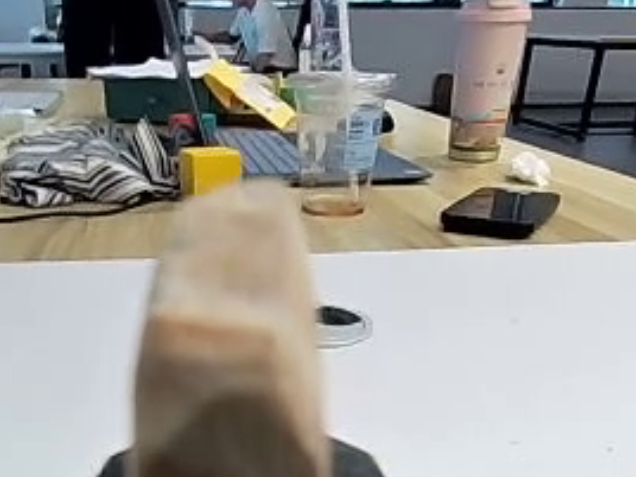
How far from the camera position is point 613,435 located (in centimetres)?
26.7

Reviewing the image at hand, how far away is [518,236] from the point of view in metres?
0.55

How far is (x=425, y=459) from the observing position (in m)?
0.24

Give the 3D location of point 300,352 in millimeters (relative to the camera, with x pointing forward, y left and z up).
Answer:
(53, 1, -8)

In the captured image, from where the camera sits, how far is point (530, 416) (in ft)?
0.90

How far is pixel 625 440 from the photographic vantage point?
0.26 m

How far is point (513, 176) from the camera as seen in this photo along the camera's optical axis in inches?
27.25

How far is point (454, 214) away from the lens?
0.57 metres

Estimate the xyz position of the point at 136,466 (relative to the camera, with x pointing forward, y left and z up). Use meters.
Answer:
(0.051, 0.014, -0.017)

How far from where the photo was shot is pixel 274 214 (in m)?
0.07

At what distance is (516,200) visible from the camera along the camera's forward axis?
0.61 m
